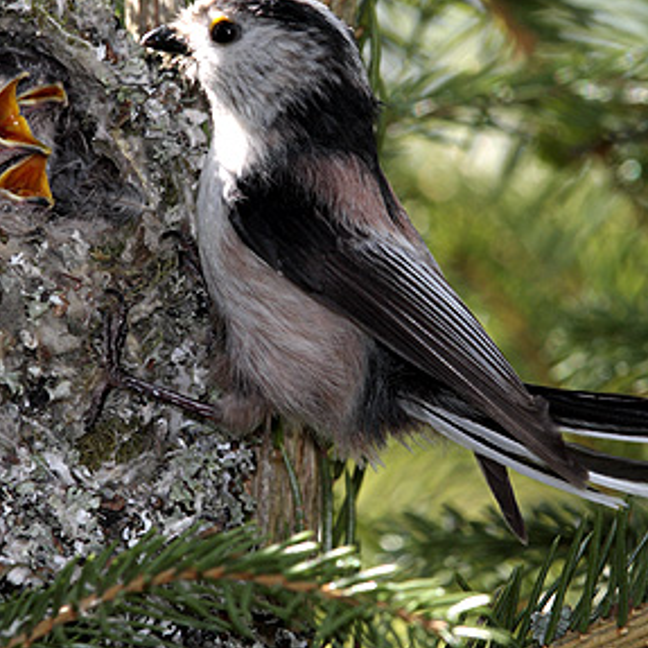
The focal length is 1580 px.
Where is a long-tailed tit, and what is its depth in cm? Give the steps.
Pixel: (366, 274)
Endpoints: (150, 37), (590, 497)
Span in the image = √((590 - 150)² + (497 - 37)²) = 637 px
Real span ≈ 6.9 cm
Depth = focal length · real span / span in the image = 1580 · 6.9 / 637 = 17.1 cm
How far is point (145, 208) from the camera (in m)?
0.169
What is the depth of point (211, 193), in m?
0.171
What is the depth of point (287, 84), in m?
0.182
